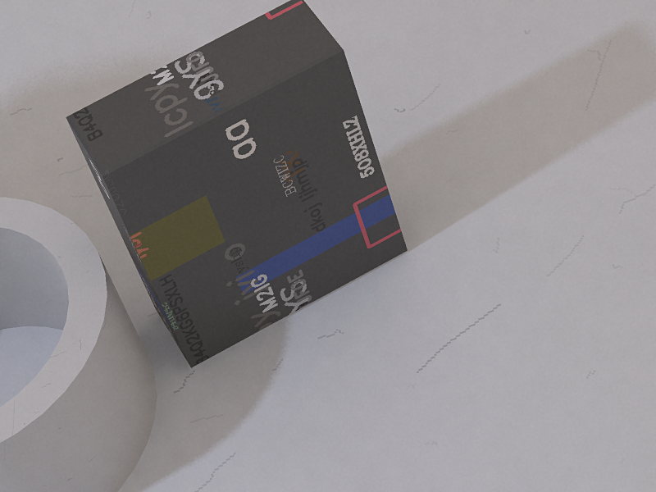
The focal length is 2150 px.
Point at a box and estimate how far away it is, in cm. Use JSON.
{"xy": [243, 179], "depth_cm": 59.9}
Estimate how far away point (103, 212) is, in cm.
69.0
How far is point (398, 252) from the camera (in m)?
0.647
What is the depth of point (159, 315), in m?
0.654
